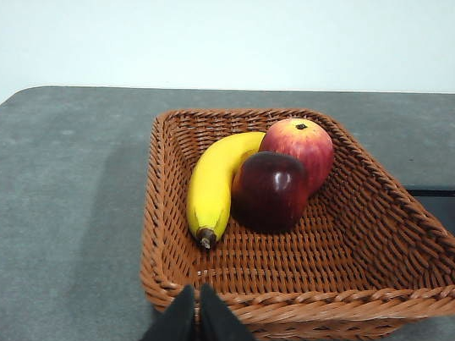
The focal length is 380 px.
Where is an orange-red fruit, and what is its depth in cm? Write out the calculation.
Position in the image: (301, 144)
Endpoints: (275, 124), (328, 173)
Apparent span = √((328 − 275)² + (173 − 124)²) = 72 px
Real span ≈ 6.7 cm
Distance = focal length × real span ÷ apparent span = 380 × 6.7 ÷ 72 = 35.4 cm
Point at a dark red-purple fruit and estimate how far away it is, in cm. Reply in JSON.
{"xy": [271, 191], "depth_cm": 30.1}
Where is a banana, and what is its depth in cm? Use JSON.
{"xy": [212, 187], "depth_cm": 31.8}
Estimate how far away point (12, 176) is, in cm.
42.4
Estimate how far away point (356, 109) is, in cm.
64.6
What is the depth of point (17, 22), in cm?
65.1
